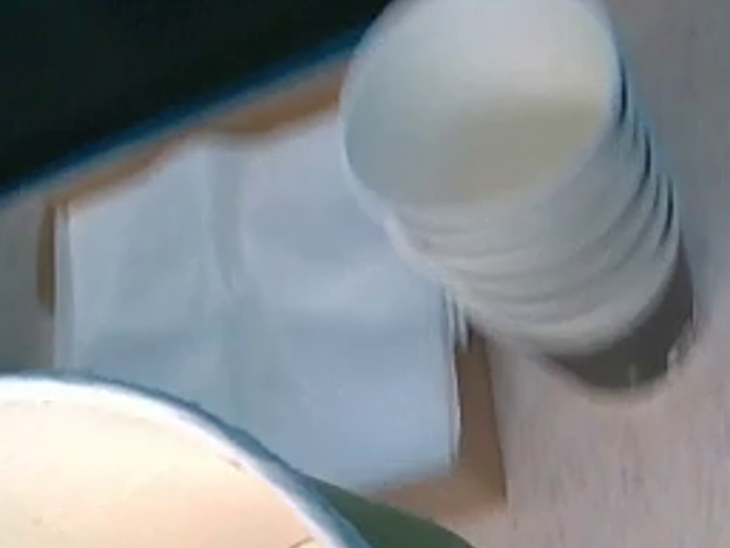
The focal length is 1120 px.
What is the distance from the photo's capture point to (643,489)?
0.449 meters

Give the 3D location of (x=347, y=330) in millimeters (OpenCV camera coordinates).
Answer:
(-7, 26, 496)

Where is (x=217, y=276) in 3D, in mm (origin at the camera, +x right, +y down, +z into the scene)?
(-69, 2, 535)

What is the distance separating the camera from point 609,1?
562mm

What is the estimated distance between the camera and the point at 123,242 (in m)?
0.576

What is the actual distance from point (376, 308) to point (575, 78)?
0.198 m

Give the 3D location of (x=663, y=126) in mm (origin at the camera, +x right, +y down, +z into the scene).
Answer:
(139, -68, 518)

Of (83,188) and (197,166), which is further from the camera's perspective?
(83,188)

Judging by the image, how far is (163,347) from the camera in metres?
0.538

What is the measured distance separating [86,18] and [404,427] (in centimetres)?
30.2

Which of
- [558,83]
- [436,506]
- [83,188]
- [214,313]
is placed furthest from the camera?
[83,188]

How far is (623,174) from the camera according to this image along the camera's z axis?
0.325 meters

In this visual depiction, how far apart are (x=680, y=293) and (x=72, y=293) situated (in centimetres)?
31.9

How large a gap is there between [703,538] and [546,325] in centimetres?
12.7

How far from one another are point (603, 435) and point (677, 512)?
47 mm

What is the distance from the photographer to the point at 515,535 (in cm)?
46.5

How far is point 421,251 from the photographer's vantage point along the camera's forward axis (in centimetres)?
34.9

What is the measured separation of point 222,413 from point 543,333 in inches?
7.11

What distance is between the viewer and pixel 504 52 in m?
0.344

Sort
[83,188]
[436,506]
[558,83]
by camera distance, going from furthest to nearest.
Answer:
[83,188] > [436,506] > [558,83]

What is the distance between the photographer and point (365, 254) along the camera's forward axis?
1.666 feet

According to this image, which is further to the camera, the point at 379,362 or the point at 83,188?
the point at 83,188
